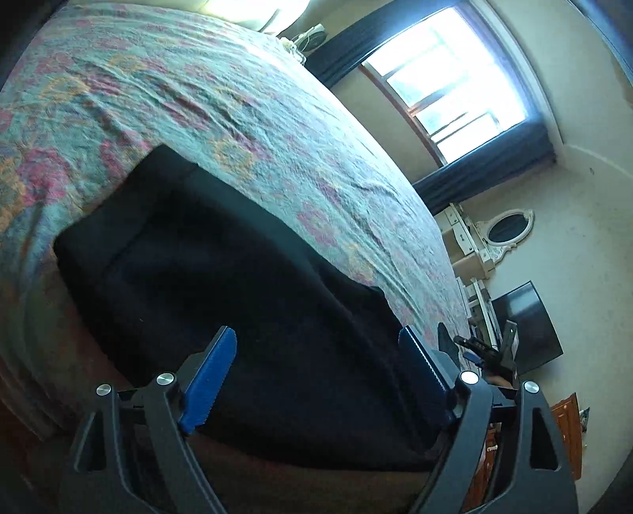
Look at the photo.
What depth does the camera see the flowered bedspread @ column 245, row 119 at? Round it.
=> 13 in from the camera.
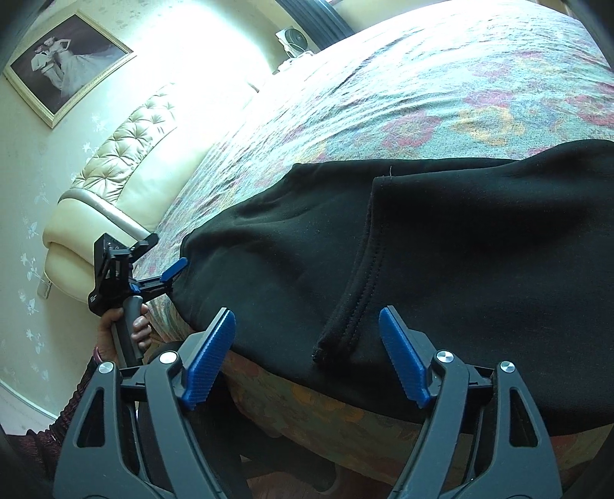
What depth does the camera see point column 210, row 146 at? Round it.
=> 45 in from the camera.
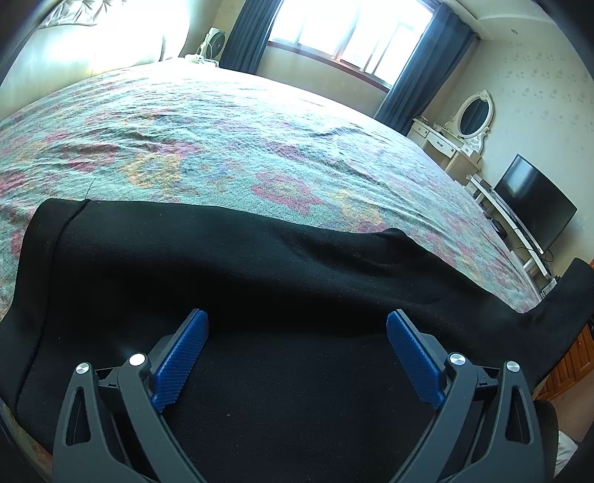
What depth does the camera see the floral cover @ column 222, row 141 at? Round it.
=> 11 in from the camera.
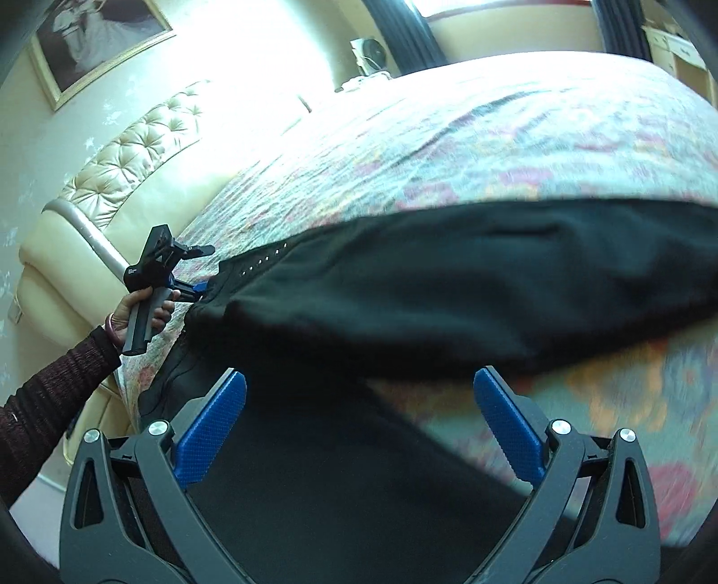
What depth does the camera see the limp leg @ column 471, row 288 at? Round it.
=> 8 in from the camera.
